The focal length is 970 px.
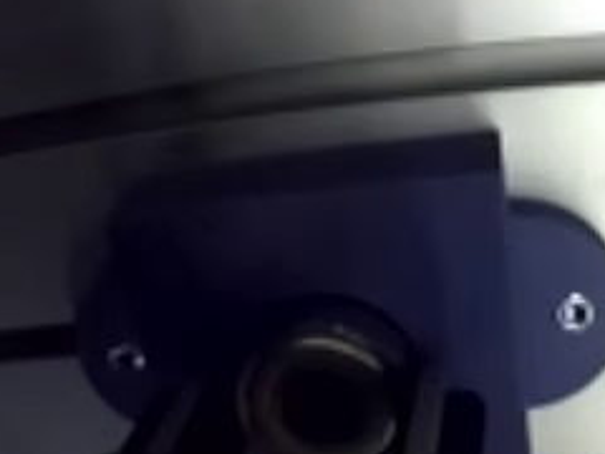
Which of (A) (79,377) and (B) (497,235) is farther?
(A) (79,377)

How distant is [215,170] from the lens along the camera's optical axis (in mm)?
192

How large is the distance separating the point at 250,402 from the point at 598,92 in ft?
0.293

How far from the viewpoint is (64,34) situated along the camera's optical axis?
0.192m

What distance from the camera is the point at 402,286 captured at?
17.6cm

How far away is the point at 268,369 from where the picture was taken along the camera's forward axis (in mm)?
176

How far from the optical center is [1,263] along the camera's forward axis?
21.6 centimetres

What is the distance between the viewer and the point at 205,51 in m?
0.189

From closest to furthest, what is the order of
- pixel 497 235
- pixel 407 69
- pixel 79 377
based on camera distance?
1. pixel 497 235
2. pixel 407 69
3. pixel 79 377

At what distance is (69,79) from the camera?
19.5 cm

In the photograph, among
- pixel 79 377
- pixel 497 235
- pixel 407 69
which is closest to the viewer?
pixel 497 235

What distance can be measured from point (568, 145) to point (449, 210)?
3.4 cm

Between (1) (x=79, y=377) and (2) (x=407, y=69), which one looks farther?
(1) (x=79, y=377)

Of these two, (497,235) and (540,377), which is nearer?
(497,235)

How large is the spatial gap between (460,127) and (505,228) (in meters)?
0.028

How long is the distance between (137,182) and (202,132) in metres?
0.017

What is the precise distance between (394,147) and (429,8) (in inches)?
1.08

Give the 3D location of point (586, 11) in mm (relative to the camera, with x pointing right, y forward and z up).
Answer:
(52, 174, 41)

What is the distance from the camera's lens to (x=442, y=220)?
0.170 m

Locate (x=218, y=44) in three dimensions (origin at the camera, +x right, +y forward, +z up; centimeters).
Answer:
(-1.7, 18.8, 3.6)

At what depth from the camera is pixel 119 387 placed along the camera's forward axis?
0.694 ft

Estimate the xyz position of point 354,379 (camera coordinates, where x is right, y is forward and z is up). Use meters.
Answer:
(0.009, 0.174, -0.028)

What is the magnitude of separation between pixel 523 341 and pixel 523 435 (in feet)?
0.066
